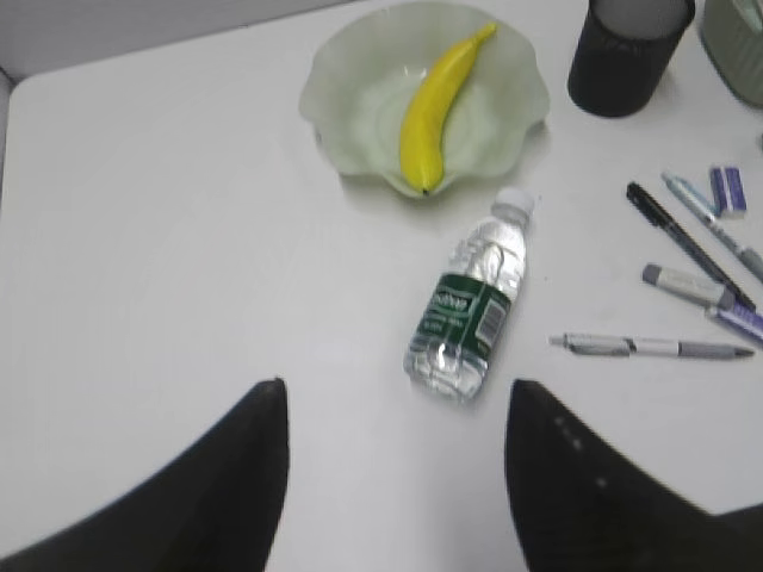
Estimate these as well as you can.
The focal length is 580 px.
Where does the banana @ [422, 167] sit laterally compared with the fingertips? About 2.9 centimetres right.
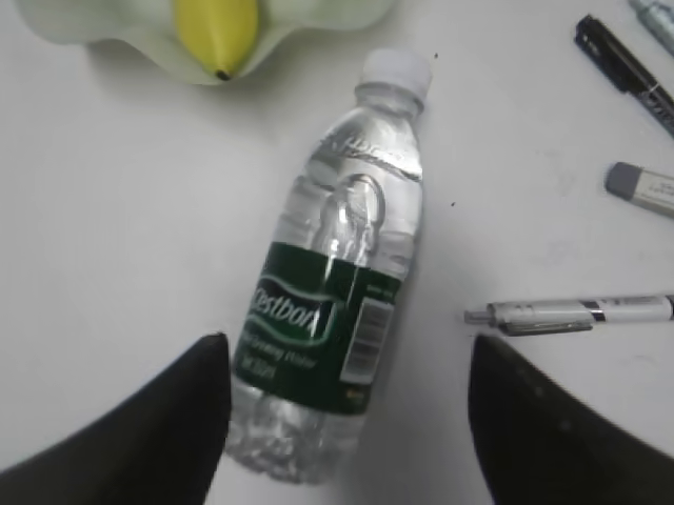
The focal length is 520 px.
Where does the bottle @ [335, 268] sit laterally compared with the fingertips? About 0.4 centimetres left.
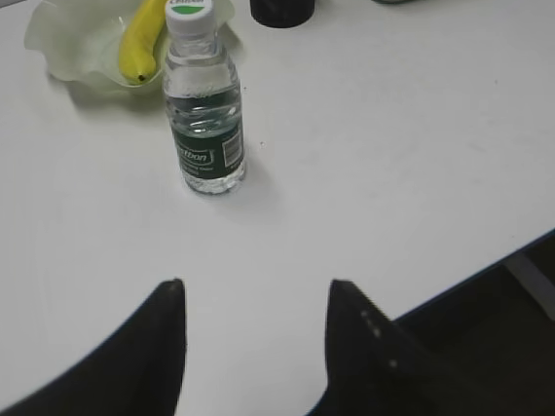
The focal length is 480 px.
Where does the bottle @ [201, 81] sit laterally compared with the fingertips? About 3.3 centimetres left.
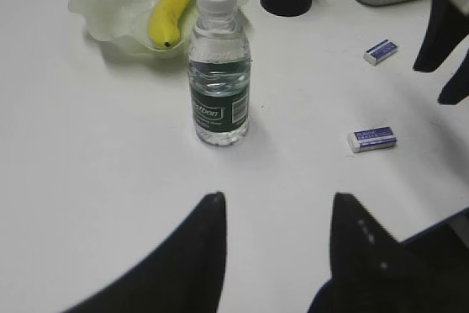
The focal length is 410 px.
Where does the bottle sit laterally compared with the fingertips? About 4.6 centimetres left.
